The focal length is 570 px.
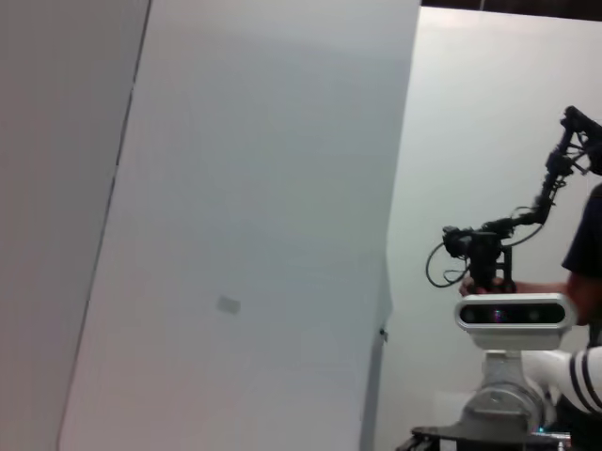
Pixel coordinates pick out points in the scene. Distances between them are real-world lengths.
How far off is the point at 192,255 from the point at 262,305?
119 mm

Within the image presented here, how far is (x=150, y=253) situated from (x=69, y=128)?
0.197 m

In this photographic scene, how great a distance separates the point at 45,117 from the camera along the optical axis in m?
0.633

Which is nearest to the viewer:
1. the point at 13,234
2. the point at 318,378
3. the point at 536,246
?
the point at 13,234

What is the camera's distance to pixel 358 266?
76.2 cm

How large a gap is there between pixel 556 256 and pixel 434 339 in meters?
0.531

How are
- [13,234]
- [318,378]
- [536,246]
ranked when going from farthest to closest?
[536,246] > [318,378] > [13,234]

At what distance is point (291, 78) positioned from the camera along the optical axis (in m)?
0.802

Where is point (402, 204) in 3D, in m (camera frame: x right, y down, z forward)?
(0.392, -0.087, 2.091)

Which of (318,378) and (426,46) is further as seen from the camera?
(426,46)

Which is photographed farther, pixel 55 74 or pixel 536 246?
pixel 536 246

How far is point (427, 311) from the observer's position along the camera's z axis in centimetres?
200.9

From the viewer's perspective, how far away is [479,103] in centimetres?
212.4

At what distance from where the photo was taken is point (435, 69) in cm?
215.9

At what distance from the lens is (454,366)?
1.961m

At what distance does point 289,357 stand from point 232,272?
135 mm

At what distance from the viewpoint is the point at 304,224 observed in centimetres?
77.5

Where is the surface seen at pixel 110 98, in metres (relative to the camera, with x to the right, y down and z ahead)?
(-0.243, -0.172, 0.761)

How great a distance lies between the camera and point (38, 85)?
0.614 meters

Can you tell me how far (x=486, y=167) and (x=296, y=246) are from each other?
150.1 centimetres

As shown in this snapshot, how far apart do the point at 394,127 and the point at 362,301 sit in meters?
0.240

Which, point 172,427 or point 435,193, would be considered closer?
point 172,427

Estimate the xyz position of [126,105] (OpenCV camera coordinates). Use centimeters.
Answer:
(-23.4, -17.1, 80.4)
